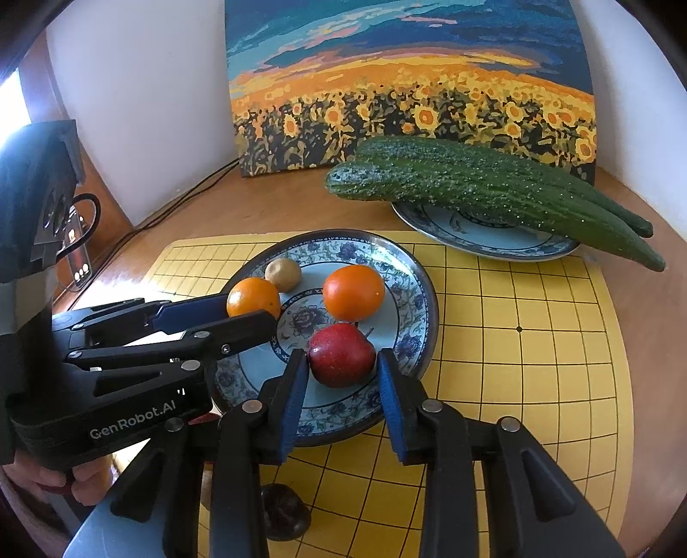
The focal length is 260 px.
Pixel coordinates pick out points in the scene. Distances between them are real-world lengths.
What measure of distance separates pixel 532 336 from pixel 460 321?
0.154 ft

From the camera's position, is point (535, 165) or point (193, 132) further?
point (193, 132)

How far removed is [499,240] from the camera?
0.169 m

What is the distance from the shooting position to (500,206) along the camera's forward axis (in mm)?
141

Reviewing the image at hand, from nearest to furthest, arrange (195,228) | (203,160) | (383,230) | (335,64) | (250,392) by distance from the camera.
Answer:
(250,392)
(383,230)
(335,64)
(195,228)
(203,160)

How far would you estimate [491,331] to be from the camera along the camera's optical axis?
0.135m

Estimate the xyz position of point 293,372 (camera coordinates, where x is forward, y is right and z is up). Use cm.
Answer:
(10.0, -2.0, -3.4)

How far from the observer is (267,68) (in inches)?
10.19

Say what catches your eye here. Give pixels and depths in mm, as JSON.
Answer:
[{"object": "apple", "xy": [341, 354], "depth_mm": 110}, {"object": "small brown fruit", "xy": [282, 274], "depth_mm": 169}, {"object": "flowered plate", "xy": [424, 301], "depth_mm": 144}]

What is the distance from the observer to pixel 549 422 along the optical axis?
93mm

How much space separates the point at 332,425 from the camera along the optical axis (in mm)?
114

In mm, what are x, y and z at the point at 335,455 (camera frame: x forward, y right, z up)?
(113, -5, -84)

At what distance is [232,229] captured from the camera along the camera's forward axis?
0.276 m

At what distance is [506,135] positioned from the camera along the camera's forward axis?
21.7cm

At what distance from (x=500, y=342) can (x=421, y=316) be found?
0.163 feet

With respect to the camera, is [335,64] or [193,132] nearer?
[335,64]

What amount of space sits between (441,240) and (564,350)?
0.106 metres

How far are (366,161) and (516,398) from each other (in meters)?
0.184
